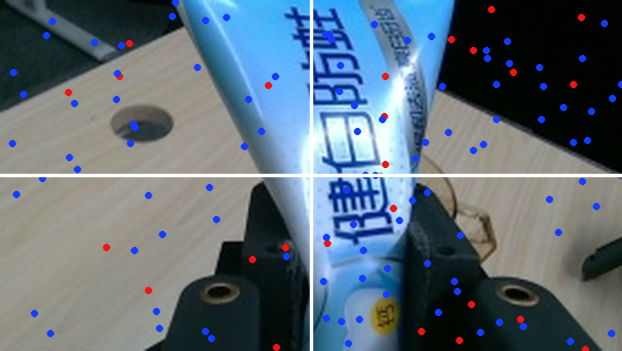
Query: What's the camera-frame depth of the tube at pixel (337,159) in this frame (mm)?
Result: The camera is 83 mm from the tube at pixel (337,159).
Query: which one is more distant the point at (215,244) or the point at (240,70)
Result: The point at (215,244) is the farther one.
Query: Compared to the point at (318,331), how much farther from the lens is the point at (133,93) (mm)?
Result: Just about 336 mm.
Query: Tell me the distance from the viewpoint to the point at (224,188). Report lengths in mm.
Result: Its depth is about 361 mm.
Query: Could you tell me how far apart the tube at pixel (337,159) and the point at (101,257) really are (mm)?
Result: About 260 mm.
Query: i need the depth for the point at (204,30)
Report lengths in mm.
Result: Close to 83 mm.
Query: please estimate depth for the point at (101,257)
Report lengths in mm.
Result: 299 mm from the camera.
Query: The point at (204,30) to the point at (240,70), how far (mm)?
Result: Roughly 9 mm.
